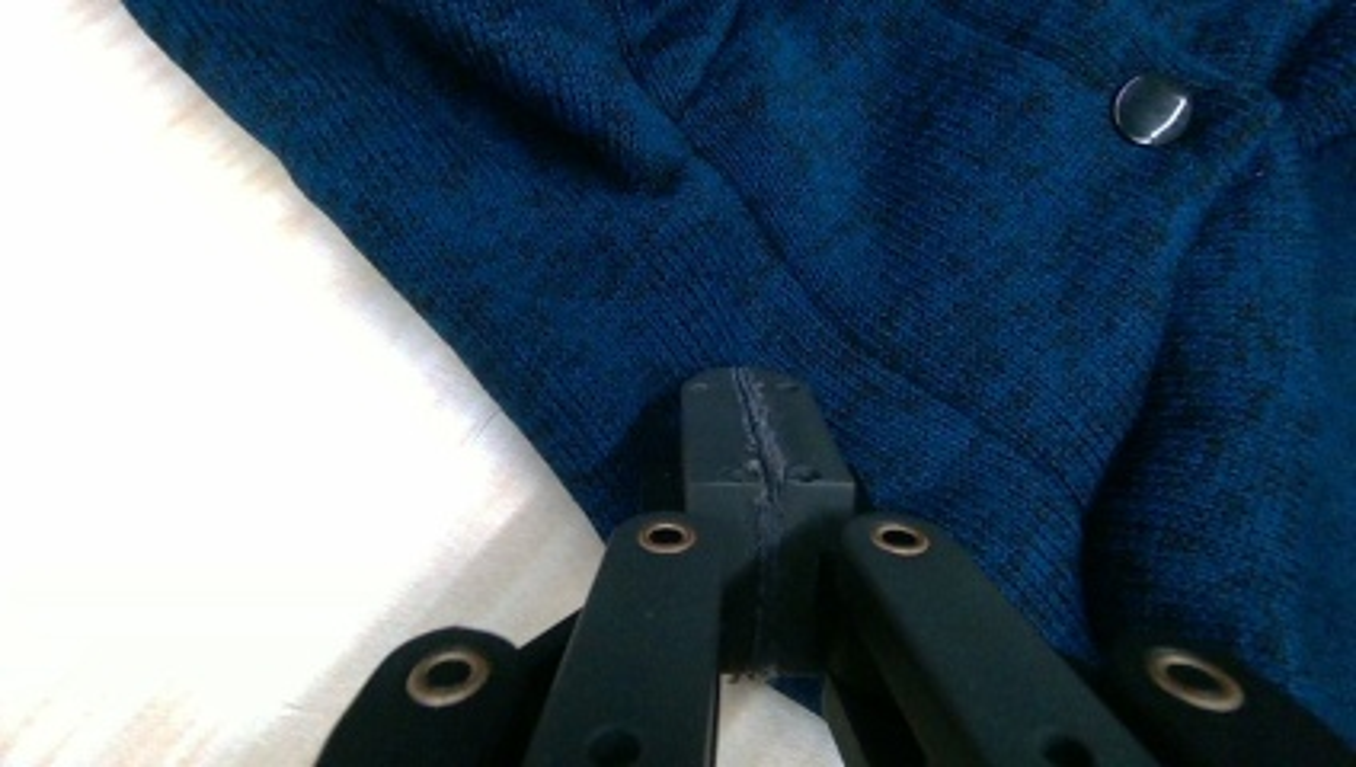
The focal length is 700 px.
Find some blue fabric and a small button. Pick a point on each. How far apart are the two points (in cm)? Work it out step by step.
Blue fabric: at (817, 190), depth ~ 12.1 cm
Small button: at (1149, 110), depth ~ 13.3 cm
Difference in the image plane ~ 7.0 cm
Depth difference = 13.3 - 12.1 = 1.2 cm
Distance = sqrt(difference in the image plane**2 + depth difference**2) = sqrt(7.0**2 + 1.2**2) = 7.1 cm
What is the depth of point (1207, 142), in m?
0.13
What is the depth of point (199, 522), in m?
0.11
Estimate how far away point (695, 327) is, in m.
0.11
